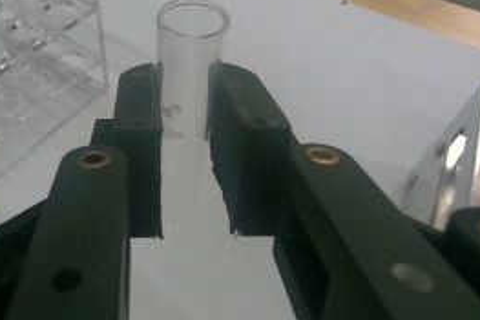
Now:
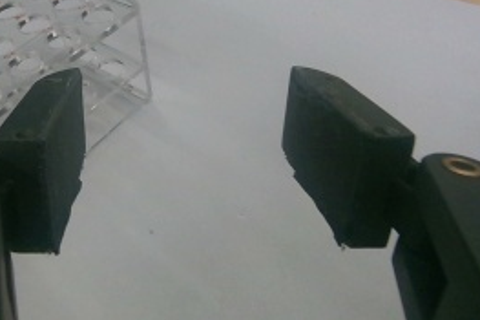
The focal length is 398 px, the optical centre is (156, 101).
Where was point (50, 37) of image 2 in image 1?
[13, 27]
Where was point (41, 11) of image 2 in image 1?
[5, 2]
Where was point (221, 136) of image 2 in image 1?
hidden
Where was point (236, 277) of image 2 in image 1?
[175, 251]
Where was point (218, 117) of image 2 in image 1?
hidden
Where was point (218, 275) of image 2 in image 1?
[159, 249]
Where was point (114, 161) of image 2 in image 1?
[69, 147]
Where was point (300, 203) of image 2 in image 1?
hidden
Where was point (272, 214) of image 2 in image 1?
[211, 197]
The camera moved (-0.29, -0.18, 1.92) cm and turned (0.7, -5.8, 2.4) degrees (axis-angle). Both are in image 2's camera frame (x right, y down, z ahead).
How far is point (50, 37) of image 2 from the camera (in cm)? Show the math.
Match in image 1: (13, 27)
Lens distortion: small
Corrected for the turn = (13, 27) rotated by (-0.7, 5.8, -2.4) degrees = (55, 39)
Disparity in x = 55 - 50 = 5 px, too small to triangulate
Estimated depth ≈ 20.2 cm
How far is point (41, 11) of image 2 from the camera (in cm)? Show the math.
Match in image 1: (5, 2)
Lens distortion: small
Corrected for the turn = (5, 2) rotated by (-0.7, 5.8, -2.4) degrees = (46, 16)
Disparity in x = 46 - 41 = 5 px, too small to triangulate
Estimated depth ≈ 21.6 cm
